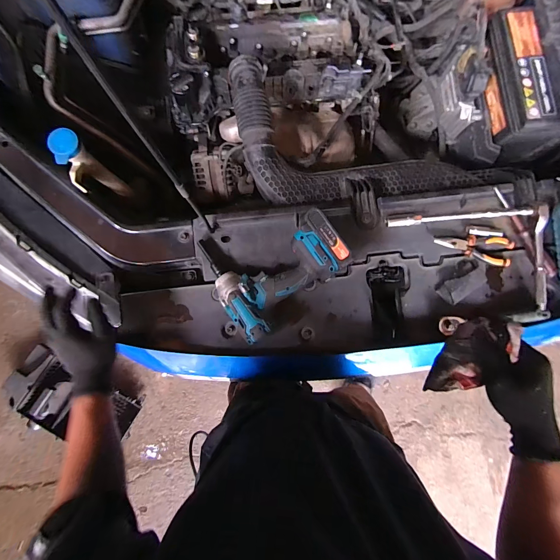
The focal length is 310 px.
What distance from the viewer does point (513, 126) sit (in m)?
0.620

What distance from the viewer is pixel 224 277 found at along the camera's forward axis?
1.788ft

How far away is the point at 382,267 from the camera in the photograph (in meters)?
0.609

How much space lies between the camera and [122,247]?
0.569 metres

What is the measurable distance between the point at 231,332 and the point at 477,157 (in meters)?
0.667

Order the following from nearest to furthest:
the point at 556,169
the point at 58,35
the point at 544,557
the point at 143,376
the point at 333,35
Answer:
the point at 544,557 < the point at 58,35 < the point at 333,35 < the point at 556,169 < the point at 143,376

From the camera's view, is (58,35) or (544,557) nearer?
(544,557)

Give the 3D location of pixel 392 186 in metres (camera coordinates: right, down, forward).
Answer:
(0.227, -0.188, 0.629)

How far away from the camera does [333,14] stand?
0.733 metres

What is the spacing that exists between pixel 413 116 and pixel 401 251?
64.2cm

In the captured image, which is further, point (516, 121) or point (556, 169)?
point (556, 169)

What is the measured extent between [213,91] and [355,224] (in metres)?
0.464

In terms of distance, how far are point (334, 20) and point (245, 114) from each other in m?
0.374

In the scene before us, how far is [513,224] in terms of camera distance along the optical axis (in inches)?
23.17

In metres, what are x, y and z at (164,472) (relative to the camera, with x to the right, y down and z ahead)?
(-0.468, 0.778, 1.261)

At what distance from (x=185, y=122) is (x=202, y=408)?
110.5 cm

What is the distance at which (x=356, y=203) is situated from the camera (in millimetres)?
584

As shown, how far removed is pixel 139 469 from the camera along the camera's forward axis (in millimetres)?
1248

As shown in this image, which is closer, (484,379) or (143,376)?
(484,379)

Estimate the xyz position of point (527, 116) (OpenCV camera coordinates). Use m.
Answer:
(0.475, -0.314, 0.599)

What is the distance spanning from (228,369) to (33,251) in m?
0.407

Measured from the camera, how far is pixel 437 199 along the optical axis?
23.30 inches

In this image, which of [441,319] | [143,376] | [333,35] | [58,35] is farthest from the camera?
[143,376]
